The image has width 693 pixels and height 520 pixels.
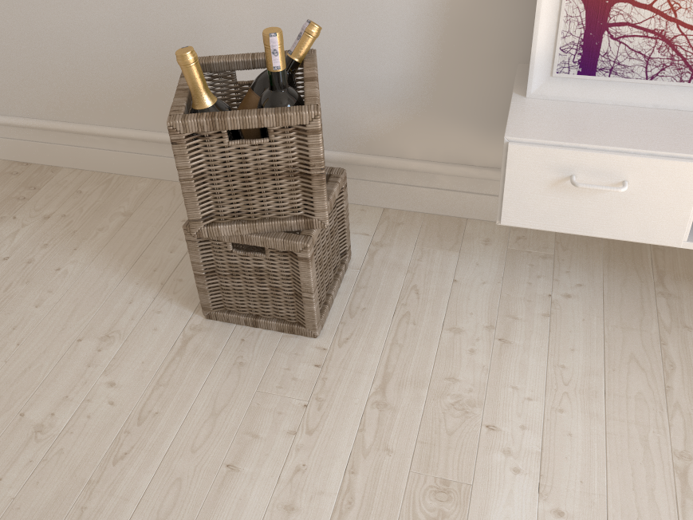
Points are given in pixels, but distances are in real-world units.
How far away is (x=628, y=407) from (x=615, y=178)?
0.44m

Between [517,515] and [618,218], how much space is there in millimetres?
571

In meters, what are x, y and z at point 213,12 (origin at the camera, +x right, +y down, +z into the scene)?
(-0.33, -0.60, 1.67)

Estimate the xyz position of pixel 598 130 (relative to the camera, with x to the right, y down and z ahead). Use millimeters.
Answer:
(475, -244, 1310)

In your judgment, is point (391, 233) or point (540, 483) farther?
point (391, 233)

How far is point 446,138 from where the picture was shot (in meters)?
1.72

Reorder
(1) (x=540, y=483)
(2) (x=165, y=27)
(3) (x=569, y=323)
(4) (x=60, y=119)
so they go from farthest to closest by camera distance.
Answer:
(4) (x=60, y=119) → (2) (x=165, y=27) → (3) (x=569, y=323) → (1) (x=540, y=483)

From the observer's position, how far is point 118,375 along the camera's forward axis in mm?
1504

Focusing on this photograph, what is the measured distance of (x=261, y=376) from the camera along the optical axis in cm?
148

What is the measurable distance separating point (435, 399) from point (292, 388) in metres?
0.29

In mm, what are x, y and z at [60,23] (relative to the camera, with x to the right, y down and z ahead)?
(-759, -625, 1811)

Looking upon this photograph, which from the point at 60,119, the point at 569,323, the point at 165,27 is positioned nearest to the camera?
the point at 569,323

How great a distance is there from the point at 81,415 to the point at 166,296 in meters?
0.35

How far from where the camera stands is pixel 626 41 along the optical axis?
1314 millimetres

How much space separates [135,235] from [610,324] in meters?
1.19

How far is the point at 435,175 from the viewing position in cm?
179

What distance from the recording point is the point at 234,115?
124cm

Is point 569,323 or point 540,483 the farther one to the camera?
point 569,323

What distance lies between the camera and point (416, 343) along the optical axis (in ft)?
5.01

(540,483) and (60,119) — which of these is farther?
(60,119)

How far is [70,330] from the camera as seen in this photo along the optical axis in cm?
161

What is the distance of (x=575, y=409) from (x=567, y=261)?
432 mm

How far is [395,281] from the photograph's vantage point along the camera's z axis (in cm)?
168
